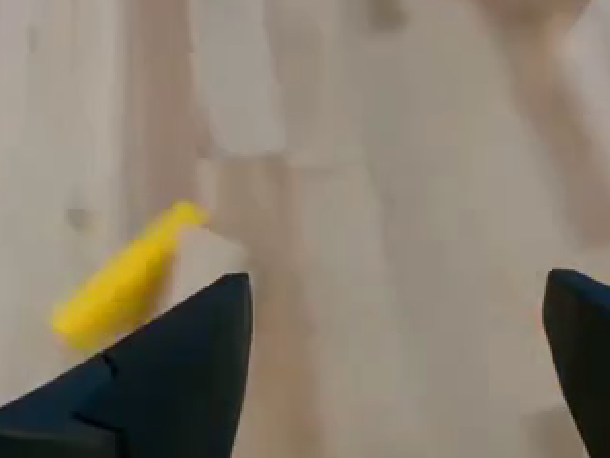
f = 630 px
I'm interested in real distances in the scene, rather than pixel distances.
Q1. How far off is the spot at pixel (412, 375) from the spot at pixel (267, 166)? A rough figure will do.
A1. roughly 12 centimetres

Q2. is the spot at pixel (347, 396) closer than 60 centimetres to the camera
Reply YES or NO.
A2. YES

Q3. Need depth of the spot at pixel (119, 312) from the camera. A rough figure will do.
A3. roughly 27 centimetres

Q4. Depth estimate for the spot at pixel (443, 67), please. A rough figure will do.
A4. roughly 36 centimetres

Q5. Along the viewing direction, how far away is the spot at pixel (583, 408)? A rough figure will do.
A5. roughly 9 centimetres

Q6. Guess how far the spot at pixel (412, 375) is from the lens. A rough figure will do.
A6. roughly 28 centimetres

